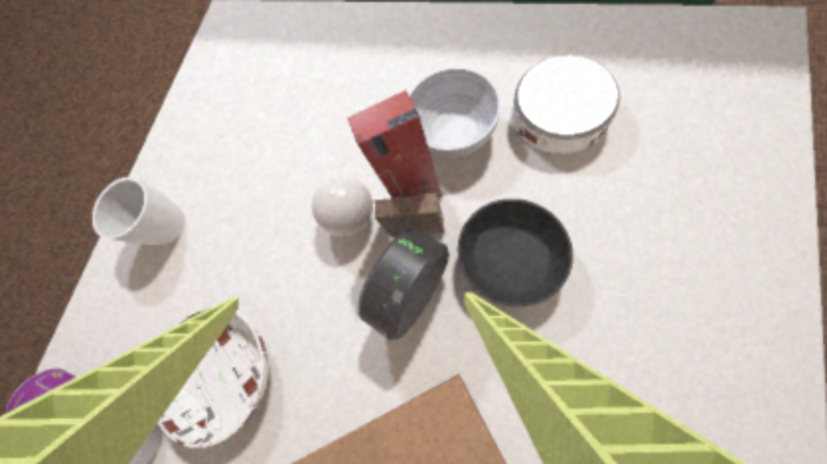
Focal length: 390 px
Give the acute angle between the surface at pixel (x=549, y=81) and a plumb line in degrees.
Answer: 90
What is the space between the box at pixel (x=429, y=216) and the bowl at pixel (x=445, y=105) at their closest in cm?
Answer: 5
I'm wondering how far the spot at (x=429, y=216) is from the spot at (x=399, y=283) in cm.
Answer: 7
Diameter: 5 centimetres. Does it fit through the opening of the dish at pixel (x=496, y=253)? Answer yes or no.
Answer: yes
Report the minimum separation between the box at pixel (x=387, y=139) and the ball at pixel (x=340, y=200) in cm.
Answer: 2
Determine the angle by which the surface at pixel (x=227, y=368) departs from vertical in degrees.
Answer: 90
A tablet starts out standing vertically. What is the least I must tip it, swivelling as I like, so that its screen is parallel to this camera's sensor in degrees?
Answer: 73
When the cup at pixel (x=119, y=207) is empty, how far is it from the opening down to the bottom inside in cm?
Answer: 6
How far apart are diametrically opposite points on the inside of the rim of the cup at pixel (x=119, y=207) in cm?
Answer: 6
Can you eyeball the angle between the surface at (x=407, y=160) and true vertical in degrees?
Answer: 0
